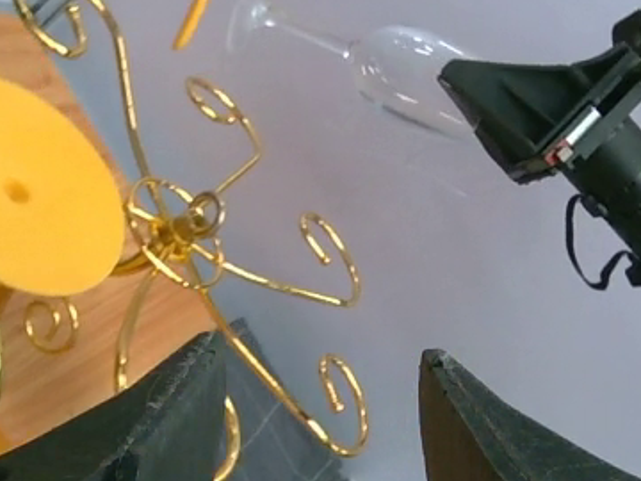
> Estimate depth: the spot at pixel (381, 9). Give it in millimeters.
759
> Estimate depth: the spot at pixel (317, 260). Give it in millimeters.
856
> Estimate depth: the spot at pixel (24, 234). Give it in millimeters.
200
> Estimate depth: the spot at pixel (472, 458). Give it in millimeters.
91
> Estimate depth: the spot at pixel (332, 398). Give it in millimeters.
891
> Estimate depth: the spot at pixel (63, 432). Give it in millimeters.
90
